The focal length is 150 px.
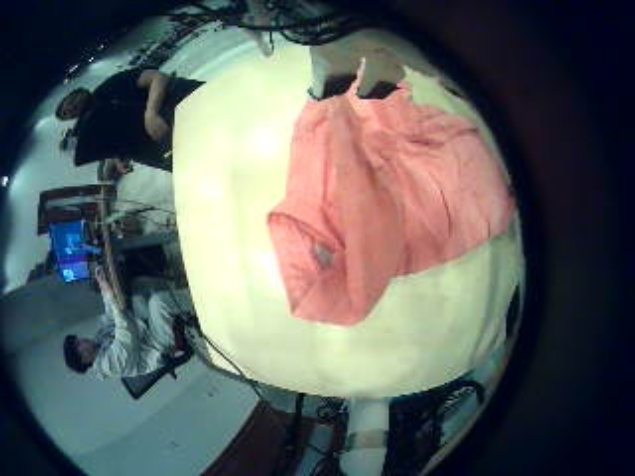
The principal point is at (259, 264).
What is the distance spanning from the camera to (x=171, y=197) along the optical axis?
1.425 metres

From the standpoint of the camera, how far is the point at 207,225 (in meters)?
0.268

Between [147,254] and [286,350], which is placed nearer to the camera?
[286,350]

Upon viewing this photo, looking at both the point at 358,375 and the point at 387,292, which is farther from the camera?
the point at 358,375

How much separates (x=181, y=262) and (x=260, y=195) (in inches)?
62.57

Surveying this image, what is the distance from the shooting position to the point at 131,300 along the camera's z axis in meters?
0.940

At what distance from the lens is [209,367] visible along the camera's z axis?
5.552ft

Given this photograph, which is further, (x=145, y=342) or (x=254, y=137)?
(x=145, y=342)

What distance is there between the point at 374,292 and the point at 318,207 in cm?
11.5

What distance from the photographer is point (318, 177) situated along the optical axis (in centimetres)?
15.3

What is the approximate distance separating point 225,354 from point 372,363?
326mm

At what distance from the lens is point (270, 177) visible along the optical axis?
0.640 ft

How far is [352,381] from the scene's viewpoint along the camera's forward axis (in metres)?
0.201

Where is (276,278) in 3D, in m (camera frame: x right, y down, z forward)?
(0.027, 0.023, 0.227)

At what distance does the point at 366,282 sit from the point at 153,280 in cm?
142.1

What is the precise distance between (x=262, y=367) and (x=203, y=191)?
39.1 centimetres

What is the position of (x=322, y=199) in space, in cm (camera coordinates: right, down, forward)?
(7.3, -7.5, 15.7)

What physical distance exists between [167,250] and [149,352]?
118.6 cm

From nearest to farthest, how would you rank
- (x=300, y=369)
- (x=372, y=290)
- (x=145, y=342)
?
(x=372, y=290) → (x=300, y=369) → (x=145, y=342)

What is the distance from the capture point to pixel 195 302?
34.1 centimetres

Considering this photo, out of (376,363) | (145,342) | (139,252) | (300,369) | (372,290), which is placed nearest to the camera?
(372,290)

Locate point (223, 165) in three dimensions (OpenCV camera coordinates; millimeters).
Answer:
(-63, -171, 224)

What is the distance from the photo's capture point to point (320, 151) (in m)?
0.142
